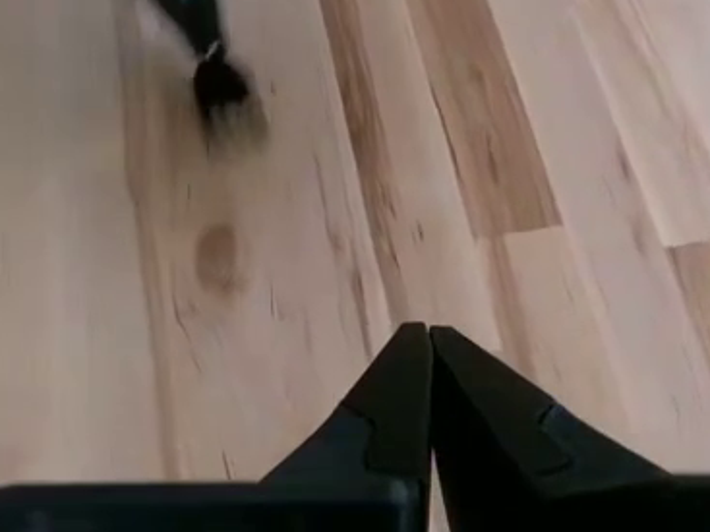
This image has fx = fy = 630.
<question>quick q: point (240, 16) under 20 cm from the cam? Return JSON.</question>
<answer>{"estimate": false}</answer>
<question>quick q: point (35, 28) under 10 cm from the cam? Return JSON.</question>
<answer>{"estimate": false}</answer>
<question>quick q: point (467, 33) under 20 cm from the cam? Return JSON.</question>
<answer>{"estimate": false}</answer>
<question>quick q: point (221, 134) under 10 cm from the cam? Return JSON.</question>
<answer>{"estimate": false}</answer>
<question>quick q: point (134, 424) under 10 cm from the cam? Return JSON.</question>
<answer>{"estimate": false}</answer>
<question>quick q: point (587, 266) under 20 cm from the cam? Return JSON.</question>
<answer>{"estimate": false}</answer>
